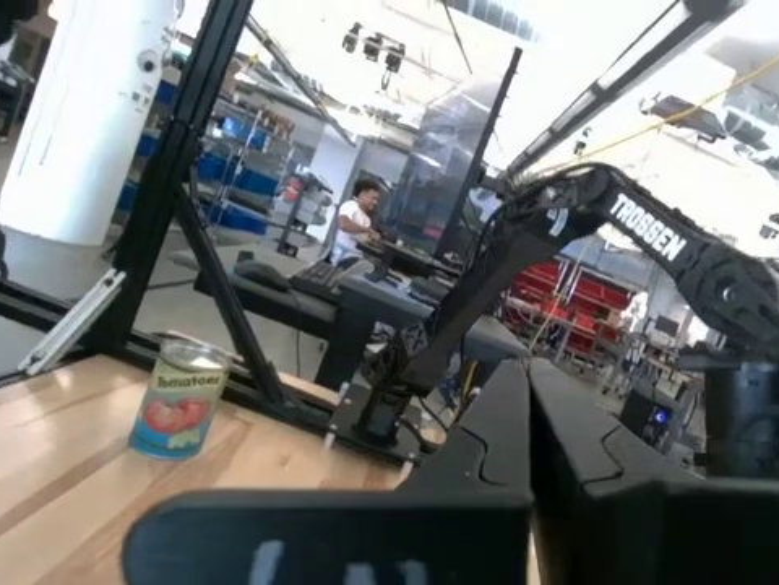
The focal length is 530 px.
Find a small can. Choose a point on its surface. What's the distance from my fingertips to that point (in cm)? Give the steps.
Where the fingertips would meet: pixel (517, 384), depth ≈ 10.9 cm
Small can: pixel (190, 371), depth ≈ 50.1 cm
Ahead = object depth − fingertip depth = 50.1 − 10.9 = 39.2 cm
Right of the fingertips ≈ -27.4 cm
Down from the fingertips ≈ 5.4 cm
Straight-line distance = √(ahead² + right² + down²) = √(39.2² + (-27.4)² + 5.4²) = 48.1 cm
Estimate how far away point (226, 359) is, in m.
0.54
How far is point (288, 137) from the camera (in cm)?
468.5
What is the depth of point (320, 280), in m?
1.21
